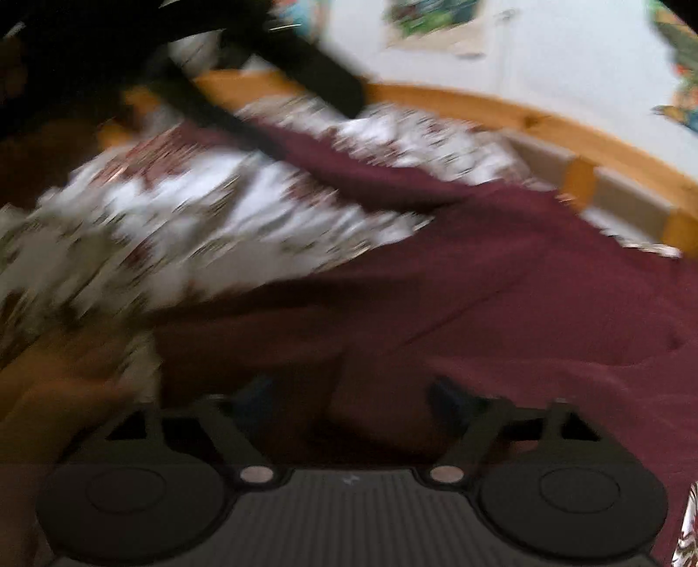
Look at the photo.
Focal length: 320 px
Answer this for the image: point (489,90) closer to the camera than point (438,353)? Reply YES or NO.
NO
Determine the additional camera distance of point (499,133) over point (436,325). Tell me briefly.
222 mm behind.
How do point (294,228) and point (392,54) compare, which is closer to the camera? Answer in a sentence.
Point (294,228) is nearer the lens.
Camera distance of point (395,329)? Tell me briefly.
Approximately 221 mm.
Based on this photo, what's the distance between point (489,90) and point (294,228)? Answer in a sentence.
It comes to 466 mm.
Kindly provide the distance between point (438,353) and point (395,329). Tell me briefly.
Around 35 mm.
